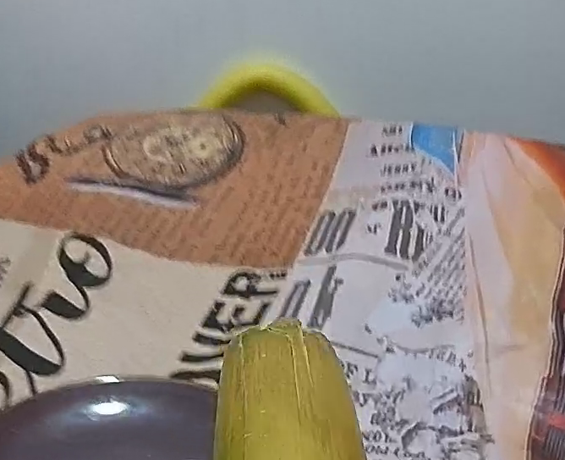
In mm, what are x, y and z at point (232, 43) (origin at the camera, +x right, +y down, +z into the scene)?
(-118, -451, 1200)

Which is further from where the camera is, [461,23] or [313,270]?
[461,23]

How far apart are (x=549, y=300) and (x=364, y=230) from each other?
0.450 ft

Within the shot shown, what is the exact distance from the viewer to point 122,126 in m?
0.519

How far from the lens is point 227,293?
34.6cm

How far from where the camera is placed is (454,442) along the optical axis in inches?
8.70

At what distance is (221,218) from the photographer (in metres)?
0.422

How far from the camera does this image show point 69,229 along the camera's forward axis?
403 millimetres

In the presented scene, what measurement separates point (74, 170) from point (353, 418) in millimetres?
408

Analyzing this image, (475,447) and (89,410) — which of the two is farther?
(89,410)

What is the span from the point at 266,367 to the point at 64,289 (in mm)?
278

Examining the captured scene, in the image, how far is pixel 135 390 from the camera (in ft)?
0.818

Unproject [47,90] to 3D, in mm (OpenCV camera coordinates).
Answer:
(-635, -415, 1319)

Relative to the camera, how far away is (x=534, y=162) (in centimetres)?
41.6

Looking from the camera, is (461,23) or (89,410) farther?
(461,23)

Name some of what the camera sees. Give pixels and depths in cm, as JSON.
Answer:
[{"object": "purple plate", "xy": [66, 459], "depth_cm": 21.9}]

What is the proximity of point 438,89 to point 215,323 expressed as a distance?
101.1 centimetres

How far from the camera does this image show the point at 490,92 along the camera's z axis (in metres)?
1.138
